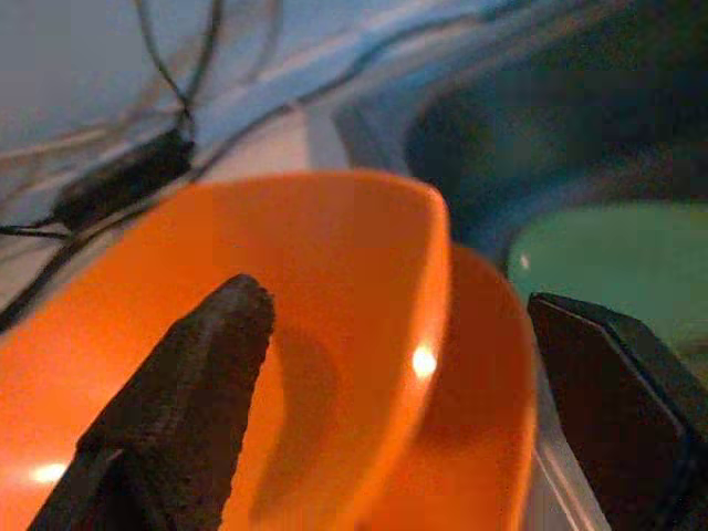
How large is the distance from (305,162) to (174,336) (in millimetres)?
301

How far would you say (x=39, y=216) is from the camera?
0.454 m

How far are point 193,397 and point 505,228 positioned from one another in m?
0.413

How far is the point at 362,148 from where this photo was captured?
13.55 inches

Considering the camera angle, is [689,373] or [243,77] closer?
[689,373]

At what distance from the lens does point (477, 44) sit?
40.2 cm

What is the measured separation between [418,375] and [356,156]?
0.895 feet

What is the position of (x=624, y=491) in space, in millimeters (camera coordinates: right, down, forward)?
(42, 35, 69)

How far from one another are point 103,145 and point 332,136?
0.233m

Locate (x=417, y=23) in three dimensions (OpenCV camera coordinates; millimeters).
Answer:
(59, -233, 427)

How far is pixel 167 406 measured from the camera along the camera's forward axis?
0.208 feet

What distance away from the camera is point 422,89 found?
1.245ft

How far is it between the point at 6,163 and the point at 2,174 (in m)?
0.014

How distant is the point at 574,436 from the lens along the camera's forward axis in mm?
83

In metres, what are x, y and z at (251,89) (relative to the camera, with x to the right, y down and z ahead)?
(-0.102, -0.173, 0.434)

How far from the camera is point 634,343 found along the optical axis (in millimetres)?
71

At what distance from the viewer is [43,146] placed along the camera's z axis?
1.388 ft

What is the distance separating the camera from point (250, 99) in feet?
1.430

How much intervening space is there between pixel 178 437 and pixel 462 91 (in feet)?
1.226

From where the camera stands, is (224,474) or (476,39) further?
(476,39)
